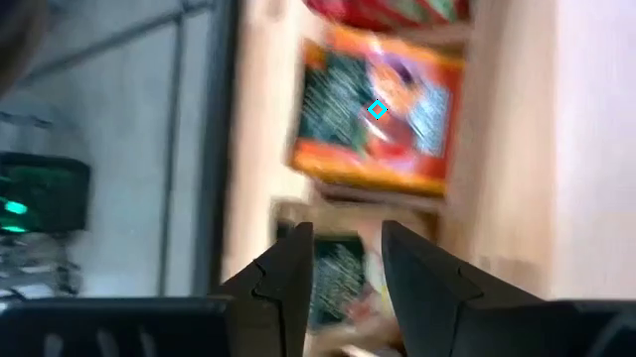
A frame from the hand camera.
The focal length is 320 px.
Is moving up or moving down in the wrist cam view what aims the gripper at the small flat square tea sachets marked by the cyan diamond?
up
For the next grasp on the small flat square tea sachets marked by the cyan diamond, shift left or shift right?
right
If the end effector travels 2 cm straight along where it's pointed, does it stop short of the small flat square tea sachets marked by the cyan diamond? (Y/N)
Y
